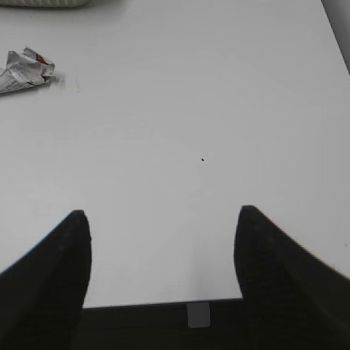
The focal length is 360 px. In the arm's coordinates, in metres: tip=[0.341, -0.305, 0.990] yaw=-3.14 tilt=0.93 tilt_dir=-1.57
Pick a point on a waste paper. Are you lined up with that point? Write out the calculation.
Waste paper: pixel (13, 72)
Where the gripper would land, going straight down: (162, 308)
Offset right in the picture ≈ -0.153 m
Offset up in the picture ≈ 0.228 m
Picture right, in the arm's axes = (cos(yaw), sin(yaw)) = (cos(-3.14), sin(-3.14)) = (-1.000, -0.002)
Picture up, in the arm's axes = (-sin(yaw), cos(yaw)) = (0.002, -1.000)
Move = offset right × picture right + offset up × picture up = -0.153 × (-1.000, -0.002) + 0.228 × (0.002, -1.000) = (0.153, -0.228) m
Target = tip + move = (0.341, -0.305) + (0.153, -0.228) = (0.494, -0.533) m
Distance to move = √(0.153² + (-0.228)²) = 0.275 m
Lined up (within 0.02 m)? 0.275 ≥ 0.02, so no
